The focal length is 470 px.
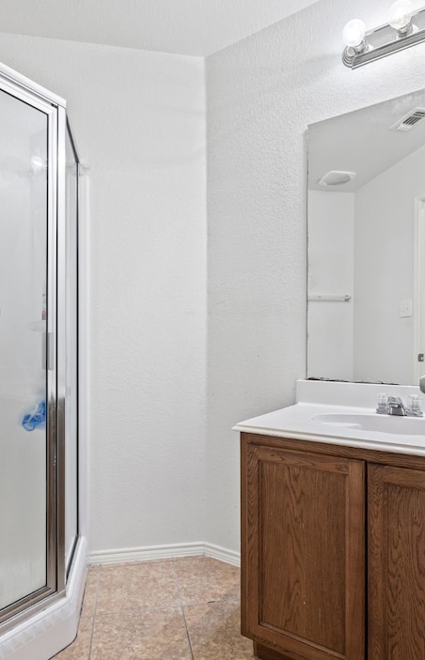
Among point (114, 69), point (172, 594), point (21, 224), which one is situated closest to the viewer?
point (21, 224)

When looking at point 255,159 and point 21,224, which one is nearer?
point 21,224

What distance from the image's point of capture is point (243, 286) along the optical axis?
232 centimetres

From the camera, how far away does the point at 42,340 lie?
5.51 ft

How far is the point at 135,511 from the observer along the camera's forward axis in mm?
2320

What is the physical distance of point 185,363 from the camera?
2416 mm

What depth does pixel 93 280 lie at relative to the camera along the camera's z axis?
2.30m

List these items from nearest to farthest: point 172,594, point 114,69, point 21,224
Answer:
point 21,224 < point 172,594 < point 114,69

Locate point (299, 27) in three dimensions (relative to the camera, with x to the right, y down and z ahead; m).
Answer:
(0.38, -1.33, 2.17)

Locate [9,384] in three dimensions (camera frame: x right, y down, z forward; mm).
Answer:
(-706, 191, 1588)

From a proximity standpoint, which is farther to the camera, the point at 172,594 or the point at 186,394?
the point at 186,394

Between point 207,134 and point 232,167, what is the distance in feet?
0.82

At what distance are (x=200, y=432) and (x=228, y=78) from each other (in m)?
1.77

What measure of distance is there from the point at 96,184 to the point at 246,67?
35.8 inches

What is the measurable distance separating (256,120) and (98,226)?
35.5 inches

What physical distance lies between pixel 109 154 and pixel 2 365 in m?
1.28

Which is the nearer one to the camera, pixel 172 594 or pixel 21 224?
pixel 21 224

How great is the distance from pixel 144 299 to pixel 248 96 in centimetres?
109

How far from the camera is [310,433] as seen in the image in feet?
4.62

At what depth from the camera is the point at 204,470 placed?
2405 mm

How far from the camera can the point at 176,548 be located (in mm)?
2349

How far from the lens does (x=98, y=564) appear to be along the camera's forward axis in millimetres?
2244

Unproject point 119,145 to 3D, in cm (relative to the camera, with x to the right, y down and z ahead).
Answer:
(-46, -91, 236)
